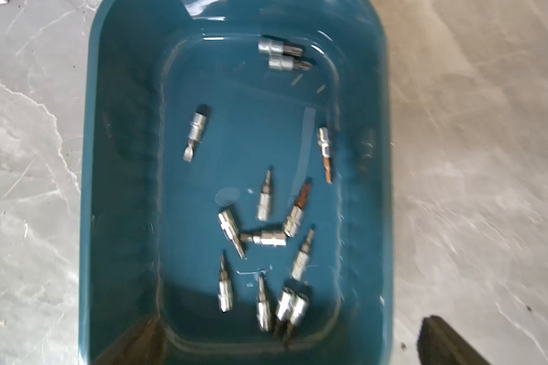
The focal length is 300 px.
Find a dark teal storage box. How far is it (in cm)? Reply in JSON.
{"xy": [122, 135], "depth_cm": 18.8}
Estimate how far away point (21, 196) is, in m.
0.216
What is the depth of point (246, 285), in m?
0.218
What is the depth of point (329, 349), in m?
0.209
